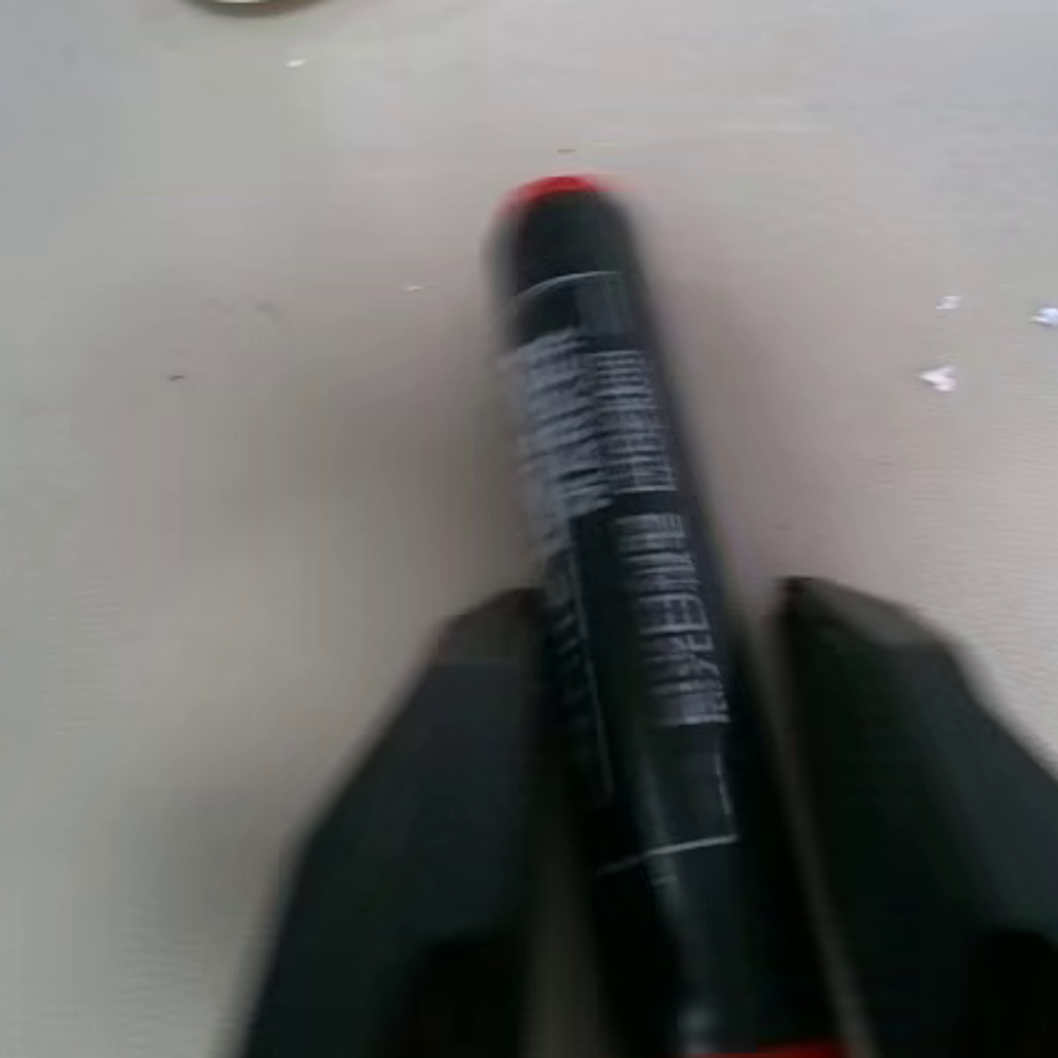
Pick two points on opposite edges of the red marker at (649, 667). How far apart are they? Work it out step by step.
Physical span ≈ 1.7 cm
Opposite edges: (556, 689), (743, 646)
Span in the image = √((743 − 556)² + (689 − 646)²) = 192 px
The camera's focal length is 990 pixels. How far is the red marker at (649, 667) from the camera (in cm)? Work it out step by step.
Depth = focal length × physical span ÷ span in the image = 990 × 1.7 ÷ 192 = 8.8 cm
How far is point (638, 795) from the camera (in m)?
0.082
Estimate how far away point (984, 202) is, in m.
0.136
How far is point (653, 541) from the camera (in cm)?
9.1
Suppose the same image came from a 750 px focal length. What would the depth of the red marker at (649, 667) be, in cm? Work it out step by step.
Depth = focal length × physical span ÷ span in the image = 750 × 1.7 ÷ 192 = 6.6 cm
